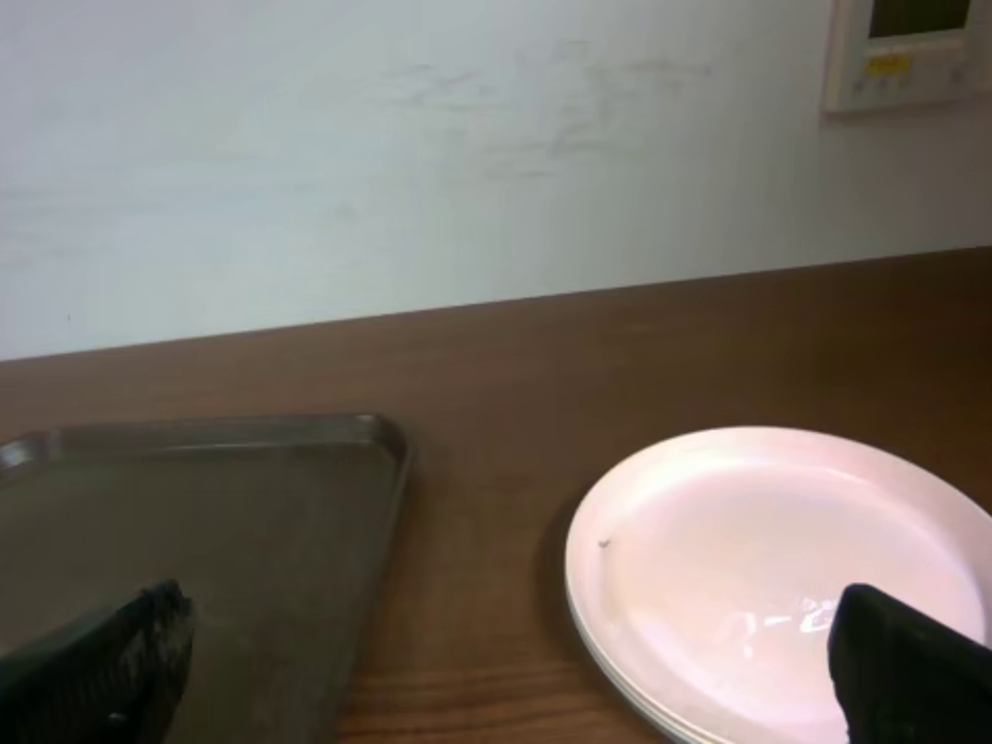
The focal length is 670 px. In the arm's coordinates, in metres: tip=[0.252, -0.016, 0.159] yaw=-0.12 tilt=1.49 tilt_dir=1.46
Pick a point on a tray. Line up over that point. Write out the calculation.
Tray: at (122, 515)
Spot straight below the gripper: below the picture
Gap right in the picture ≈ -0.246 m
Gap up in the picture ≈ 0.235 m
Picture right, in the arm's axes = (cos(yaw), sin(yaw)) = (cos(-0.12), sin(-0.12)) = (0.993, -0.120)
Picture up, in the arm's axes = (-sin(yaw), cos(yaw)) = (0.120, 0.993)
Move = gap right × picture right + gap up × picture up = -0.246 × (0.993, -0.120) + 0.235 × (0.120, 0.993) = (-0.216, 0.263) m
New position = tip + move = (0.252, -0.016) + (-0.216, 0.263) = (0.036, 0.247) m
Length of the move = √((-0.216)² + 0.263²) = 0.340 m
Lined up to begin with (within 0.02 m)? 0.340 ≥ 0.02, so no
